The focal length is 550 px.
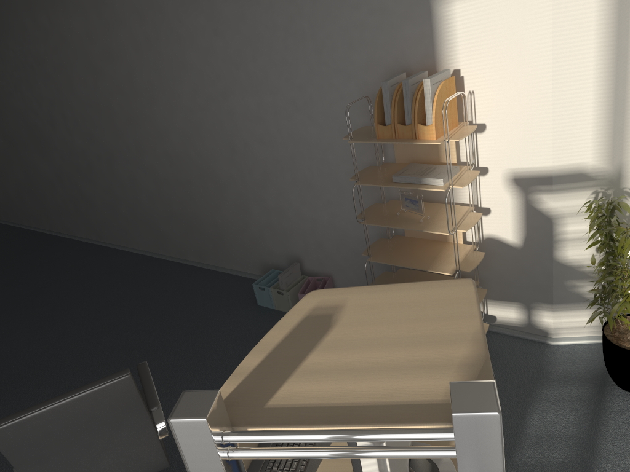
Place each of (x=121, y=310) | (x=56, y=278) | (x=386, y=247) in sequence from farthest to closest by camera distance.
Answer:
(x=56, y=278)
(x=121, y=310)
(x=386, y=247)

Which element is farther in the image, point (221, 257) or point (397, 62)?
point (221, 257)

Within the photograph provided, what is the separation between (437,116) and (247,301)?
2334 mm

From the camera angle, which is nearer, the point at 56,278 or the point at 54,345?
the point at 54,345

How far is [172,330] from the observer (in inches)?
165

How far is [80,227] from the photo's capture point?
20.8 ft

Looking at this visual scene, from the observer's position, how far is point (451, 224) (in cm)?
297

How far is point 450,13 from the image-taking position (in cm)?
279

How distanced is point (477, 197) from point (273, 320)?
5.79ft

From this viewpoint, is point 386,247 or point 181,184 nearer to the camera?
point 386,247

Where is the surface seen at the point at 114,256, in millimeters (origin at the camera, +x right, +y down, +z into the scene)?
(-2118, 218, 5772)

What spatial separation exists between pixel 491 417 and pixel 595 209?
2200mm

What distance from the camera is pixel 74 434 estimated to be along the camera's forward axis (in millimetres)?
2006

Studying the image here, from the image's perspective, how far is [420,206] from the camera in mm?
3058

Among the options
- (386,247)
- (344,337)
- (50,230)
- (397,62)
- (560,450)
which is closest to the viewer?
(344,337)

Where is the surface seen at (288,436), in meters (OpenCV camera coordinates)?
(-0.05, 0.34, 0.93)

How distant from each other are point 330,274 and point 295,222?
1.59 feet

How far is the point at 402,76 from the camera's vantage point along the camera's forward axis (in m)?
2.90

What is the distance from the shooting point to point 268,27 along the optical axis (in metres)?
3.50

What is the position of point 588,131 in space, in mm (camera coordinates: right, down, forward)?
(1363, -523, 2719)

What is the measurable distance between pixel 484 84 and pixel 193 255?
3255 mm

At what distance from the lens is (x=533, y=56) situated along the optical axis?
265cm

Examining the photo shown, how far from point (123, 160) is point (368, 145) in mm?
2755
